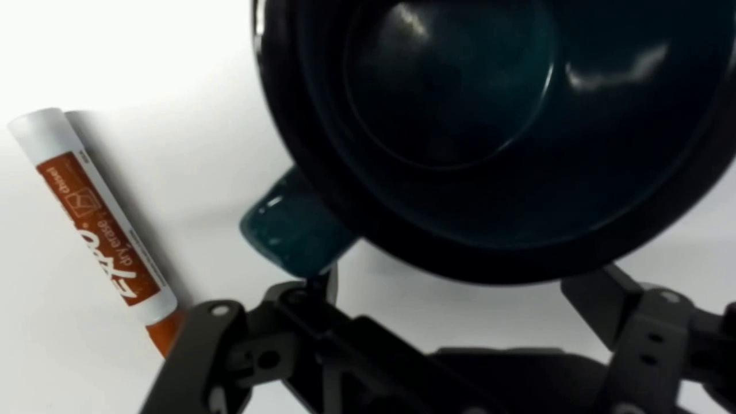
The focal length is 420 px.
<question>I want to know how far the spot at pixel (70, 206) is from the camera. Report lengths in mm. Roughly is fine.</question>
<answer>155 millimetres</answer>
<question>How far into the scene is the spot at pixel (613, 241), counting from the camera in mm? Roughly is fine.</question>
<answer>90 millimetres</answer>
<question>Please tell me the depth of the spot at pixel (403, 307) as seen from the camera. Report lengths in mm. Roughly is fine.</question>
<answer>190 millimetres</answer>
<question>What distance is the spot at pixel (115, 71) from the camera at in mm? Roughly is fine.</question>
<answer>161 millimetres</answer>
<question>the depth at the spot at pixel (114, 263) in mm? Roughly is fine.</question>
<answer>164 millimetres</answer>
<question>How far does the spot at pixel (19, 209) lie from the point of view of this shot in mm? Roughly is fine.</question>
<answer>173 millimetres</answer>
